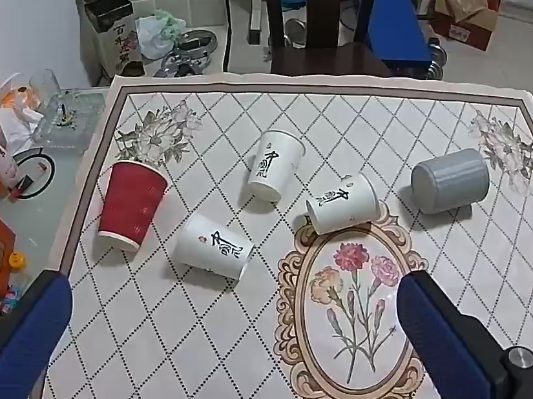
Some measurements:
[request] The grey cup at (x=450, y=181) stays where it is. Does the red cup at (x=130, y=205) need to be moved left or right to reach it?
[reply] right
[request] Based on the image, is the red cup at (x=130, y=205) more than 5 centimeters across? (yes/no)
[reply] Yes
